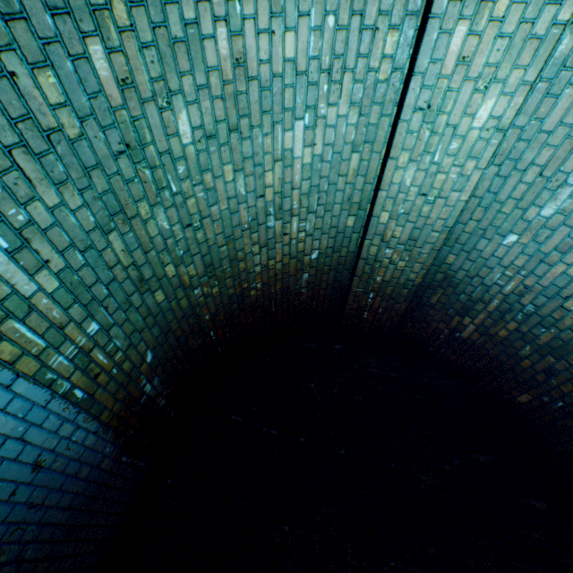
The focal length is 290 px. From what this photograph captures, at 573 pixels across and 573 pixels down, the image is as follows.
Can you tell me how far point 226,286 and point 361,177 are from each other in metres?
1.82

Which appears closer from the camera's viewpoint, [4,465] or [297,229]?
[4,465]

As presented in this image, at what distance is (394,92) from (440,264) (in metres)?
1.97

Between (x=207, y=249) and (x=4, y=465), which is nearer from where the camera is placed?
(x=4, y=465)

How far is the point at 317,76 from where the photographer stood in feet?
6.99

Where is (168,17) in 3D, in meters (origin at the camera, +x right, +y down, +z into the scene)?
(-0.63, -1.45, 1.54)

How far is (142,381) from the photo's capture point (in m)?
2.68

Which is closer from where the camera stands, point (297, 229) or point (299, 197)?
point (299, 197)

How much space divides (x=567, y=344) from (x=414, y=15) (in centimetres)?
324

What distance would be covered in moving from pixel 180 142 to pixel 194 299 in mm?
1508

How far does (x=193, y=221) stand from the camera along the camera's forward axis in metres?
2.41

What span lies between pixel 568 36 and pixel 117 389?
4.08m

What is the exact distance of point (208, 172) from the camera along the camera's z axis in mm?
2238

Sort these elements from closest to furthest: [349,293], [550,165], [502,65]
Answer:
[502,65]
[550,165]
[349,293]

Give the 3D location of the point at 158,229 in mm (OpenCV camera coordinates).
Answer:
(-980, -434, 2186)

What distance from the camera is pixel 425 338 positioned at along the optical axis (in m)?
4.37

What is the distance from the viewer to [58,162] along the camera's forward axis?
4.79 ft

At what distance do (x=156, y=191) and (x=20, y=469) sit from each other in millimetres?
1889

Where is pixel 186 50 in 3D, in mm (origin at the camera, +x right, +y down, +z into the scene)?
(-585, -1383, 1680)

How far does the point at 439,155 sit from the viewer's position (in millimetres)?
2451

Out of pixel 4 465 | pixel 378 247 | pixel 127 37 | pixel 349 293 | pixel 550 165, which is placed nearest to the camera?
pixel 127 37

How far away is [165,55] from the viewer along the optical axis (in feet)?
5.34

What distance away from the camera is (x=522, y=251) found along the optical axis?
9.22 ft
